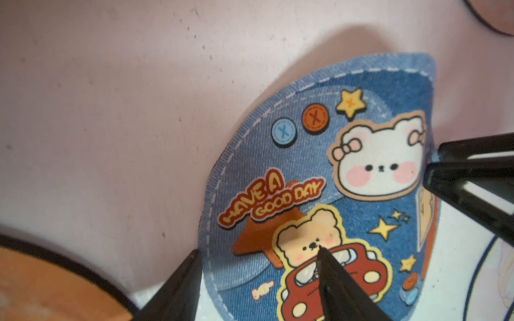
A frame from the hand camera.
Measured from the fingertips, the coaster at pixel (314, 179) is 0.051 m away.
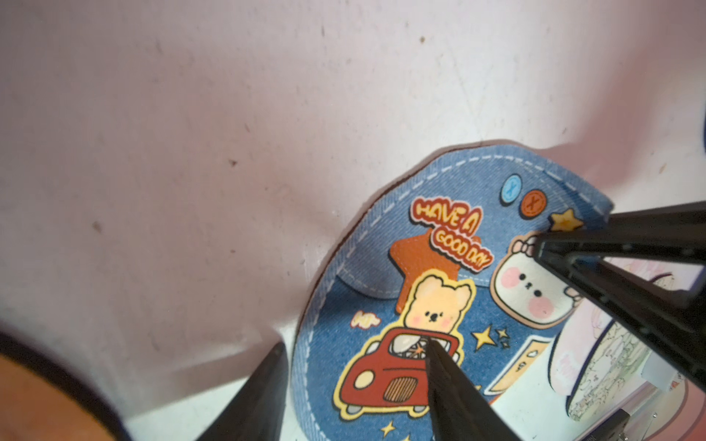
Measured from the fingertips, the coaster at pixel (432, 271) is 0.047 m away.
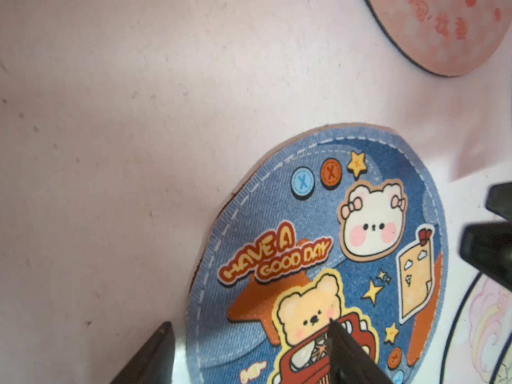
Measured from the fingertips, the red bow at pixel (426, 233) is 0.134 m away.
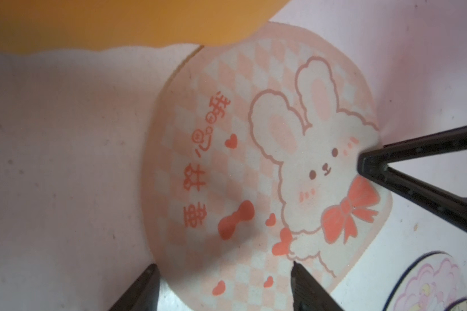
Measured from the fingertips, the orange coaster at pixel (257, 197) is 0.044 m away.
